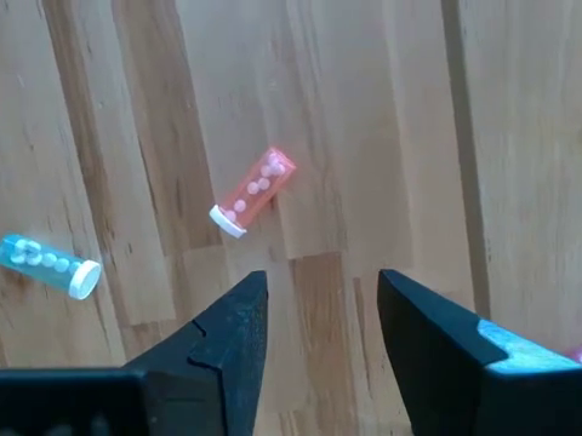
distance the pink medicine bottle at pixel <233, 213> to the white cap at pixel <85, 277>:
11.0 centimetres
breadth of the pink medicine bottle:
2.2 centimetres
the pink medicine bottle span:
6.4 centimetres
